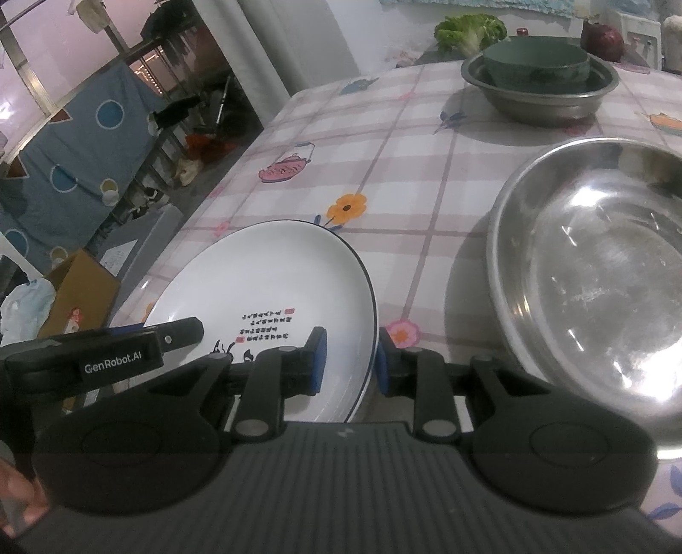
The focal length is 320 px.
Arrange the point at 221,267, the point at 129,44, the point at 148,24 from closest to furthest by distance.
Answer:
1. the point at 221,267
2. the point at 148,24
3. the point at 129,44

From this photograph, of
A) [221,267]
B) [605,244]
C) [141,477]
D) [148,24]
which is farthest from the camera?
[148,24]

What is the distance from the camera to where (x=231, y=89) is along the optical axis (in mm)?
1628

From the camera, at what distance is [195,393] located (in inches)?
2.55

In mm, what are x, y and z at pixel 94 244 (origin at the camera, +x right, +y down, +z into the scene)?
(-1779, -114, 1751)

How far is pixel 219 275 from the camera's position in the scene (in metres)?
0.218

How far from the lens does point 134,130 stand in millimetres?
1785

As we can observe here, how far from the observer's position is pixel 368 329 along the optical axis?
0.140m

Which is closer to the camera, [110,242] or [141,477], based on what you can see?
[141,477]

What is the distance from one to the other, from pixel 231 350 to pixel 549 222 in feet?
0.708

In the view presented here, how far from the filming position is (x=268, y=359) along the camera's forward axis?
0.288ft

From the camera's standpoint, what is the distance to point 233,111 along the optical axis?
1808 mm

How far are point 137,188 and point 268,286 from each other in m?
2.366

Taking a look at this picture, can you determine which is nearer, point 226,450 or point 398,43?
point 226,450

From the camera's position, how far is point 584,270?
0.484ft

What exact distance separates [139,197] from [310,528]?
8.279 feet

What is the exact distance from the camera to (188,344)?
190 millimetres

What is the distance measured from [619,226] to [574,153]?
5.7 cm

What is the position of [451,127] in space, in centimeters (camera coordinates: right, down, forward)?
(10.7, -13.4, 29.1)

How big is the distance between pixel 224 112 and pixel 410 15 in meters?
1.324

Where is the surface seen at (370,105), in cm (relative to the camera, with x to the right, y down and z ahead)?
(3.4, -21.0, 39.6)

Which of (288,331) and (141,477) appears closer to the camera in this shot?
(141,477)

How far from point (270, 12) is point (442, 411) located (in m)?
1.722
